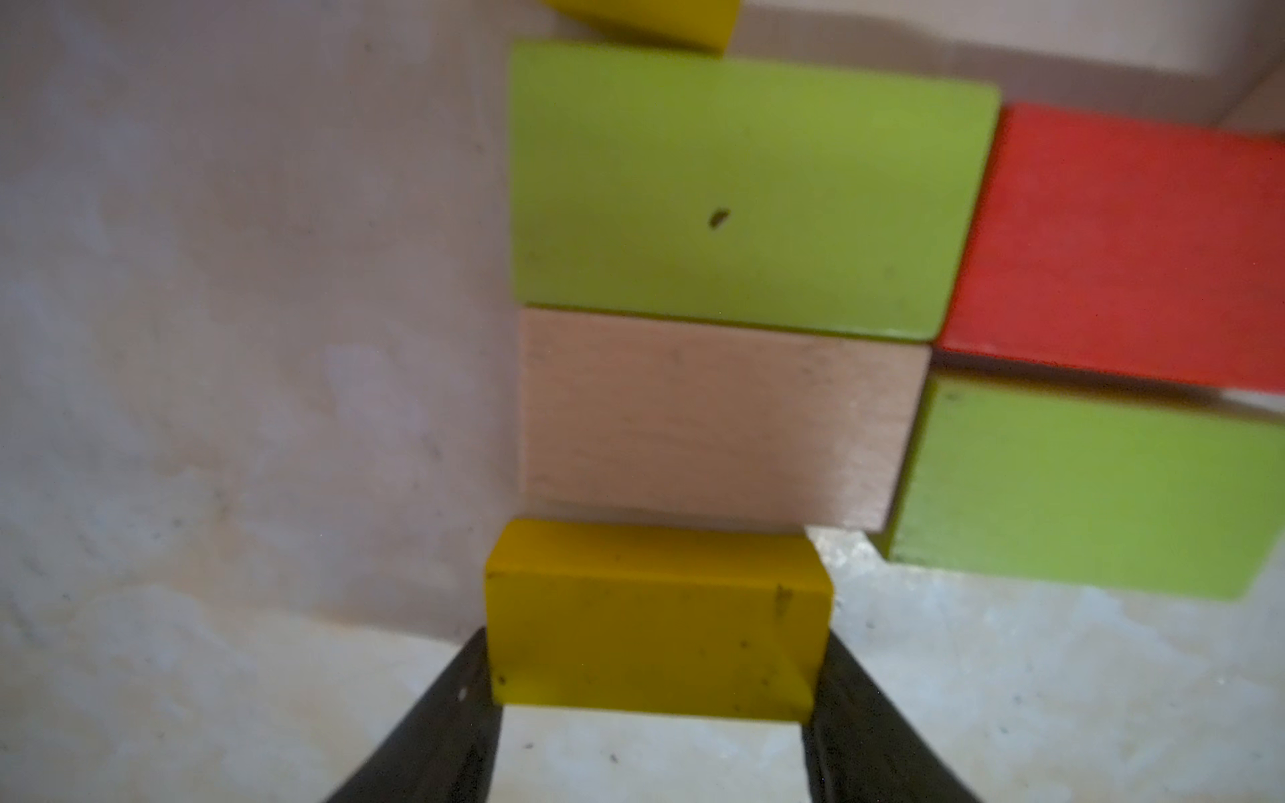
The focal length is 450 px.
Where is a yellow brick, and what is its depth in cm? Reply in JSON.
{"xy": [658, 620], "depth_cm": 7.7}
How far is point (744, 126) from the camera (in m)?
0.056
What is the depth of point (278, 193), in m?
0.073
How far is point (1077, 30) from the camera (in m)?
0.064
